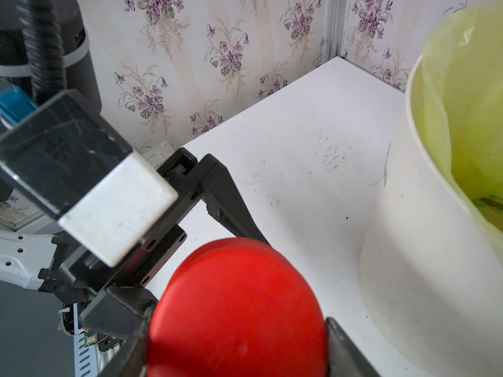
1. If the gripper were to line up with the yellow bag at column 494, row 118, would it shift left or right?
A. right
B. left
A
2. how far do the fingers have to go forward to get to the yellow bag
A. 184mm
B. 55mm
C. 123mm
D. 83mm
A
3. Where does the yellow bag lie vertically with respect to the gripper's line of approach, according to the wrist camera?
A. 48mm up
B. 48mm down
A
